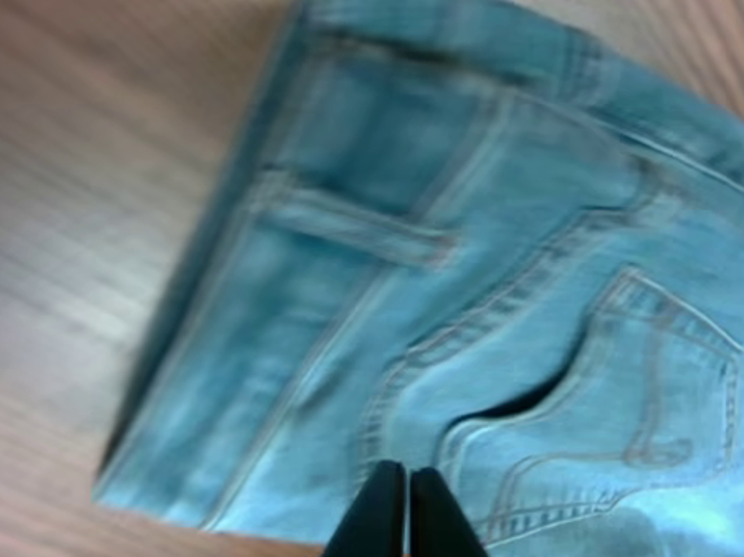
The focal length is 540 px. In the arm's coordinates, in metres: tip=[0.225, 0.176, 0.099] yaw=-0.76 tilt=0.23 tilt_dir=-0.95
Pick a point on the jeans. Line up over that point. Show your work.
Jeans: pixel (531, 288)
Going straight down, the gripper lands at: (339, 247)
Offset right in the image ≈ 0.074 m
Offset up in the image ≈ -0.023 m
Image right, in the arm's axes = (cos(yaw), sin(yaw)) = (cos(-0.76), sin(-0.76)) = (0.725, -0.689)
Image up, in the arm's axes = (-sin(yaw), cos(yaw)) = (0.689, 0.725)
Move = offset right · image right + offset up · image up = 0.074 · (0.725, -0.689) + (-0.023) · (0.689, 0.725) = (0.038, -0.068) m
New position = tip + move = (0.225, 0.176) + (0.038, -0.068) = (0.263, 0.108) m
Length of the move = √(0.038² + (-0.068)²) = 0.078 m
Already lined up (within 0.02 m)? 0.078 ≥ 0.02, so no
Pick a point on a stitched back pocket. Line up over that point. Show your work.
Stitched back pocket: pixel (627, 433)
Going straight down, the gripper lands at: (339, 247)
Offset right in the image ≈ 0.135 m
Offset up in the image ≈ -0.107 m
Image right, in the arm's axes = (cos(yaw), sin(yaw)) = (cos(-0.76), sin(-0.76)) = (0.725, -0.689)
Image up, in the arm's axes = (-sin(yaw), cos(yaw)) = (0.689, 0.725)
Move = offset right · image right + offset up · image up = 0.135 · (0.725, -0.689) + (-0.107) · (0.689, 0.725) = (0.024, -0.171) m
New position = tip + move = (0.225, 0.176) + (0.024, -0.171) = (0.249, 0.005) m
Length of the move = √(0.024² + (-0.171)²) = 0.173 m
Already lined up (within 0.02 m)? 0.173 ≥ 0.02, so no
